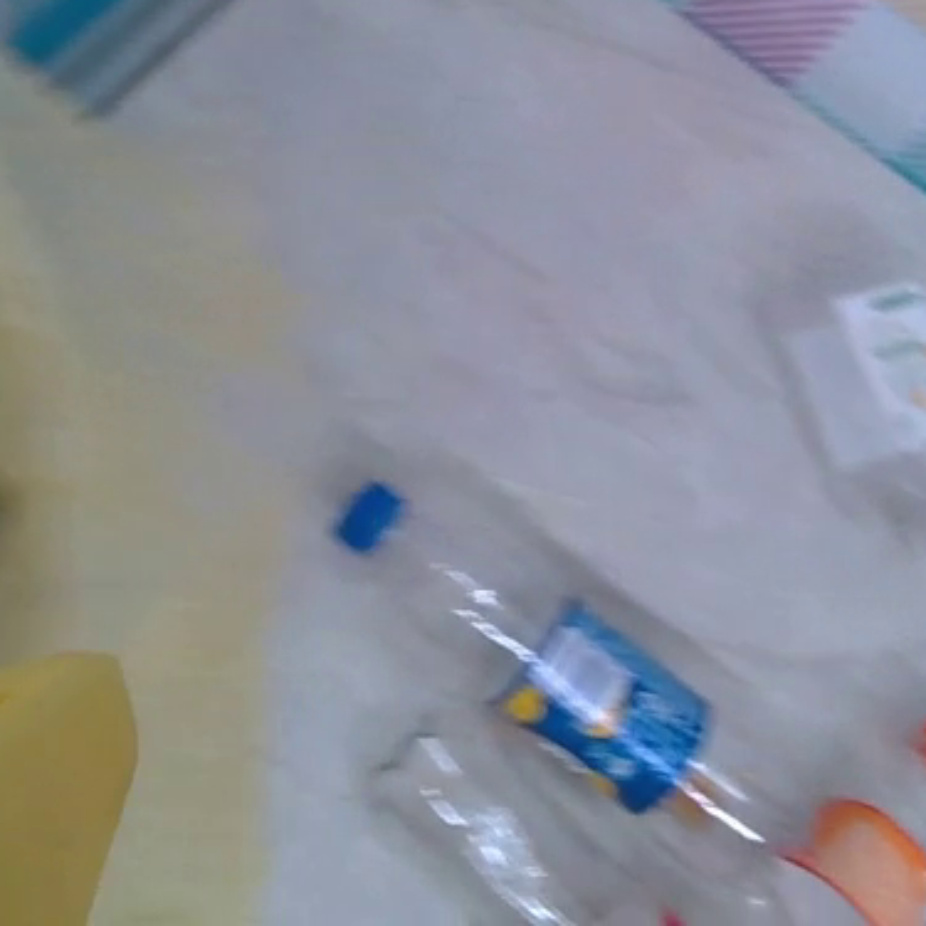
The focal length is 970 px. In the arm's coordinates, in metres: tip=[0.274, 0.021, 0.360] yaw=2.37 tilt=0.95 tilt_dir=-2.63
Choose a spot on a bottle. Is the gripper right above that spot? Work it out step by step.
Bottle: at (611, 692)
Going straight down, the gripper lands at: (232, 775)
Gap right in the image ≈ 0.137 m
Gap up in the image ≈ 0.030 m
Image right, in the arm's axes = (cos(yaw), sin(yaw)) = (cos(2.37), sin(2.37)) = (-0.717, 0.697)
Image up, in the arm's axes = (-sin(yaw), cos(yaw)) = (-0.697, -0.717)
Move = gap right × image right + gap up × image up = 0.137 × (-0.717, 0.697) + 0.030 × (-0.697, -0.717) = (-0.119, 0.074) m
New position = tip + move = (0.274, 0.021) + (-0.119, 0.074) = (0.155, 0.095) m
Length of the move = √((-0.119)² + 0.074²) = 0.140 m
Lined up (within 0.02 m)? 0.140 ≥ 0.02, so no
